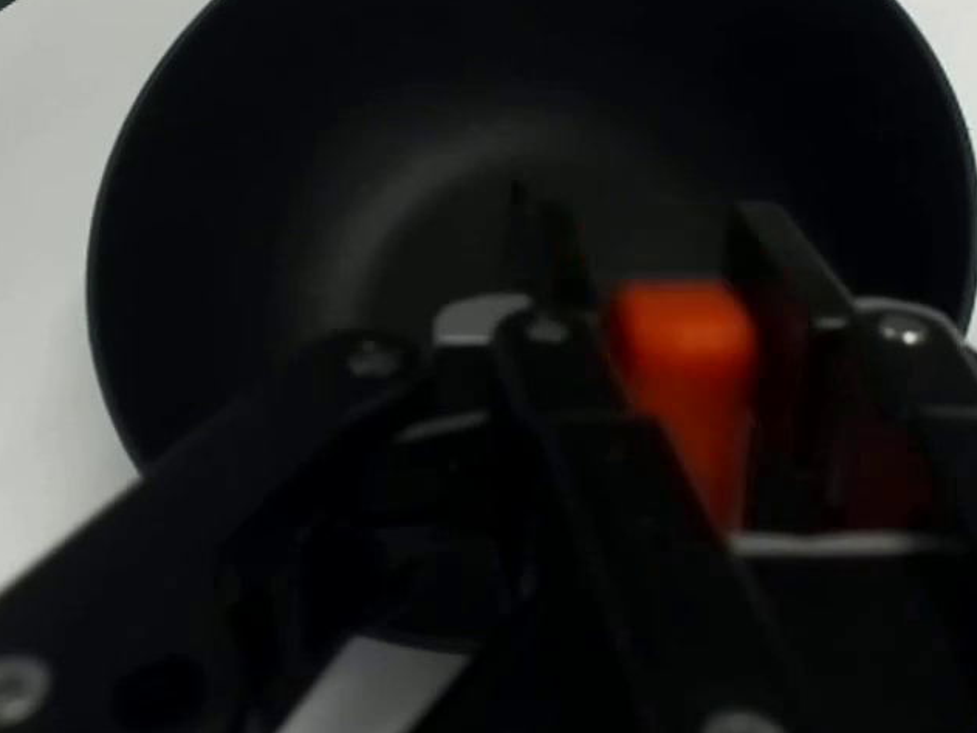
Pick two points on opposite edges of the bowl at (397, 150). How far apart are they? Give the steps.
Real size ≈ 18.3 cm
Opposite edges: (96, 201), (937, 59)
Size in the image = sqrt((937 - 96)^2 + (201 - 59)^2) = 853 px
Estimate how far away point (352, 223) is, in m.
0.30
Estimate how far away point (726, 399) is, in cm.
14.1
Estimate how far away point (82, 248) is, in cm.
31.7
